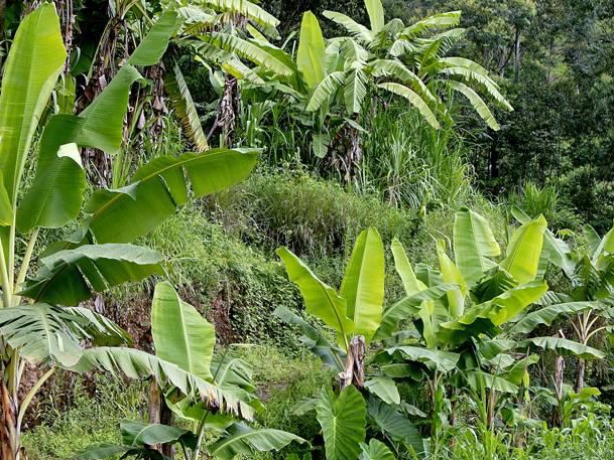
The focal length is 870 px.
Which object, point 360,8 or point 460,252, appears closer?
point 460,252

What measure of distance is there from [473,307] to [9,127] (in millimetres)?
4158

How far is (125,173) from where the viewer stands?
27.7ft

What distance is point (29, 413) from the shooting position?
6.93 m

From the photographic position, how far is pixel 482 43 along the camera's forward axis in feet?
58.5

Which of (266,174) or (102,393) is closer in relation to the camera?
(102,393)

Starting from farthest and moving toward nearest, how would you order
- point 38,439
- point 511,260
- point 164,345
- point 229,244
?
point 229,244 → point 511,260 → point 38,439 → point 164,345

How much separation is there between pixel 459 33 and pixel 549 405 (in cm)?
573

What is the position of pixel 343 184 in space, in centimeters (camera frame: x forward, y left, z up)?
(1187, -49, 60)

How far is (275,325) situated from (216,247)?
1.05 m

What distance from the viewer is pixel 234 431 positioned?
5364mm

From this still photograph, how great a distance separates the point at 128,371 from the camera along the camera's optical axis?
4272 mm

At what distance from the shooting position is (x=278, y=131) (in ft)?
38.4

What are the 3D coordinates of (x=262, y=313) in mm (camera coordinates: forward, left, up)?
(9258, 474, -894)

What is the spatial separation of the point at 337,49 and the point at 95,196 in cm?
806

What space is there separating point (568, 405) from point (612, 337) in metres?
2.81

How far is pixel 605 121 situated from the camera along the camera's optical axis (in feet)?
53.9

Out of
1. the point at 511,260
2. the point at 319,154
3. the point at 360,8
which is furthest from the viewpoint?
the point at 360,8

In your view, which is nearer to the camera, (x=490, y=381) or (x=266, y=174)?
(x=490, y=381)

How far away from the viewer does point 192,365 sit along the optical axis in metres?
4.99

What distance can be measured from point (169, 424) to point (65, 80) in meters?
4.08

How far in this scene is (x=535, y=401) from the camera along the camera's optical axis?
939cm

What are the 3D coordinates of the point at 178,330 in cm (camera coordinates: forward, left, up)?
(511, 75, -59)
